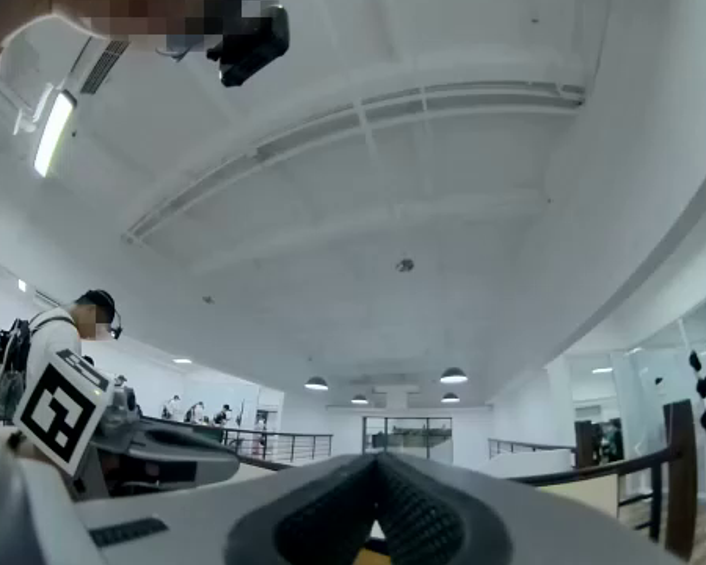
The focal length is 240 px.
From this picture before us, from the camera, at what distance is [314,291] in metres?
4.165

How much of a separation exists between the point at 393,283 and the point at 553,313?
7.631 feet

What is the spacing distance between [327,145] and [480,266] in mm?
2571

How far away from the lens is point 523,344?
3.094 metres

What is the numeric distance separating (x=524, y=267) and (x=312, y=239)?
118.36 inches

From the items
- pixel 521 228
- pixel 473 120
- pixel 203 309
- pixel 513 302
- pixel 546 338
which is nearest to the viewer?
pixel 473 120

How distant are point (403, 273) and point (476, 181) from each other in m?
1.686

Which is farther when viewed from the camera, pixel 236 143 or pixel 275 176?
pixel 275 176

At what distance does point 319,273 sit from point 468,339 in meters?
3.594

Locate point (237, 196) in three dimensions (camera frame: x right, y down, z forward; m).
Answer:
(-1.399, -1.072, 2.815)

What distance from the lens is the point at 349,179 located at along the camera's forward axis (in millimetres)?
2564

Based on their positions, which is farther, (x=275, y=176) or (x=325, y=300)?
(x=325, y=300)

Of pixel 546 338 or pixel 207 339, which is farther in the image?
pixel 207 339

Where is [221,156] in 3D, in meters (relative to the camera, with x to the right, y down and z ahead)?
(-1.250, -1.242, 2.119)

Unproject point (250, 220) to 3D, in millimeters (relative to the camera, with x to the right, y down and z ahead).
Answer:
(-1354, -846, 3111)

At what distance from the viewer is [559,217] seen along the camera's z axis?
194.9 centimetres

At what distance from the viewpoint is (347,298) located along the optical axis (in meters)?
4.262

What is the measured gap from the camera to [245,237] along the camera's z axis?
11.025 feet

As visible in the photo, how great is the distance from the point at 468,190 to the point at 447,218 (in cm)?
41.7

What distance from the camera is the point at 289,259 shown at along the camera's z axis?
11.914ft

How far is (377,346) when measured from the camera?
18.254 ft

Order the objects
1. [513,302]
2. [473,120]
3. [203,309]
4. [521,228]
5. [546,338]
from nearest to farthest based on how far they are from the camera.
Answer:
[473,120]
[546,338]
[521,228]
[513,302]
[203,309]

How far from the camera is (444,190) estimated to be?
2492mm
